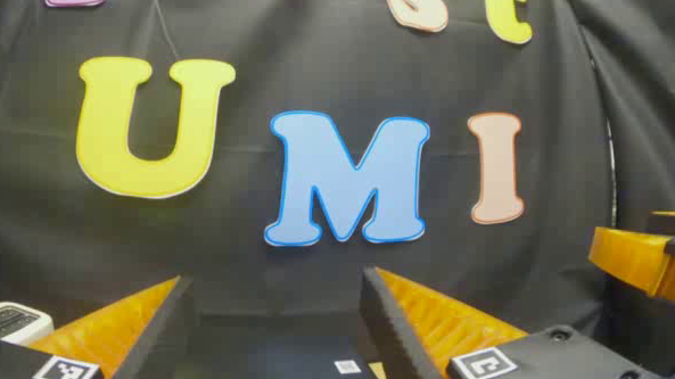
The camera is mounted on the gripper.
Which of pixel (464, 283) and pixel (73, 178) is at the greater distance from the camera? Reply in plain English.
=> Pixel (464, 283) is the more distant one.
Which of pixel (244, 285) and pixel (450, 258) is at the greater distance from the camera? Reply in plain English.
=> Pixel (450, 258) is the more distant one.
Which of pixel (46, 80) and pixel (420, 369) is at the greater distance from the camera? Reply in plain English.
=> Pixel (46, 80) is the more distant one.
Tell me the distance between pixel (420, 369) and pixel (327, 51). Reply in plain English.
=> They're about 80.1 cm apart.
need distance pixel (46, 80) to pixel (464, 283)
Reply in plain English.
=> 114.5 cm
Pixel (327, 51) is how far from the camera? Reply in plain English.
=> It's about 77.5 cm away.
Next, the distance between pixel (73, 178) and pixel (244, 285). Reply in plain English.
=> That's roughly 44.1 cm.
